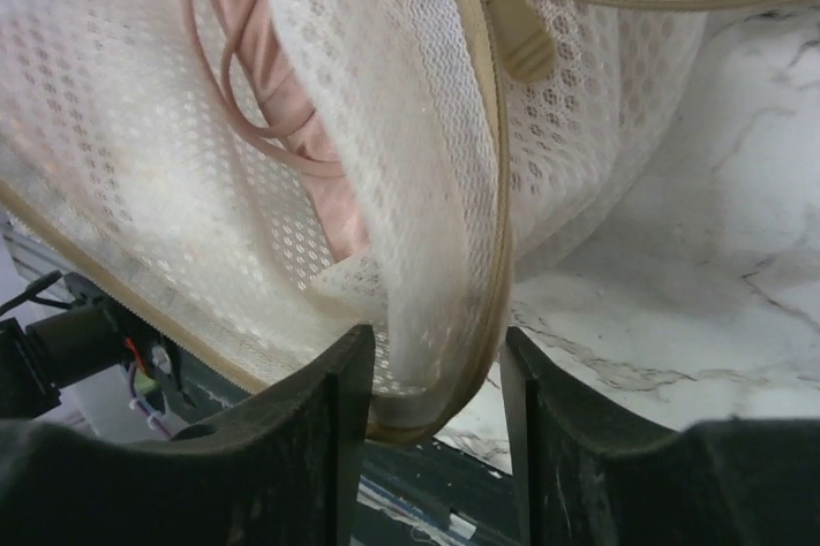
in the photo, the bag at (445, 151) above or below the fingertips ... above
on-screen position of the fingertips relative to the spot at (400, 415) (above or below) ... above
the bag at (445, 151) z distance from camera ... 11 cm
